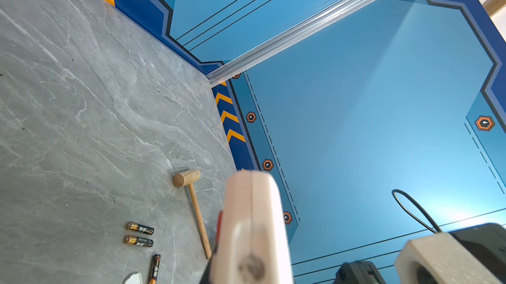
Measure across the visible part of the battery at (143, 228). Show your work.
Actual span ≈ 4.2 cm
Edge pixels: (126, 224), (153, 231)
Span in pixels = sqrt((153 - 126)^2 + (231 - 224)^2) = 28 px
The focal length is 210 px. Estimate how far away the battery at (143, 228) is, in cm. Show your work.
Distance from the camera = focal length * actual span / span in pixels = 210 * 4.2 / 28 = 31.5 cm
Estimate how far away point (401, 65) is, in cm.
70.4
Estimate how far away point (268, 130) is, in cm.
83.1
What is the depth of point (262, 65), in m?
0.86
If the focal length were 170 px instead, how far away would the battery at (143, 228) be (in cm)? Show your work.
Distance from the camera = focal length * actual span / span in pixels = 170 * 4.2 / 28 = 25.5 cm
